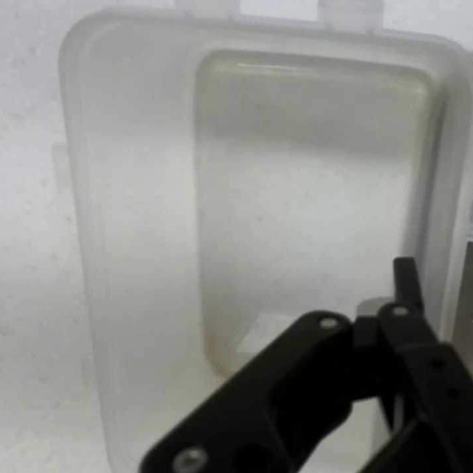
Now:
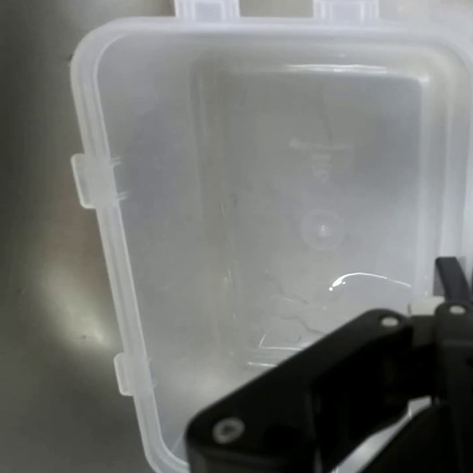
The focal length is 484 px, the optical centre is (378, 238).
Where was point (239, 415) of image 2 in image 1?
on the gripper
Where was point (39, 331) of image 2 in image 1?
hidden
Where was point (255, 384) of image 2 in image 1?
on the gripper
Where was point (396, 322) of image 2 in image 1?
on the gripper
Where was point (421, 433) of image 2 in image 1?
on the gripper
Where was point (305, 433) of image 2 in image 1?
on the gripper
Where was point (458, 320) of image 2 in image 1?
on the gripper
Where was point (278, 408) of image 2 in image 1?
on the gripper
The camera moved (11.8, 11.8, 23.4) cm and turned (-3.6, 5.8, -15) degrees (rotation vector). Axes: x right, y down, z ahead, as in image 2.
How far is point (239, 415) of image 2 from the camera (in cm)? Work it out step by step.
In image 1: it moves with the camera, so can't triangulate
Depth by eye ≈ 8.8 cm
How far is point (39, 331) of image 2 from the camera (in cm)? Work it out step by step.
In image 1: hidden, so can't triangulate
Depth by eye ≈ 29.6 cm
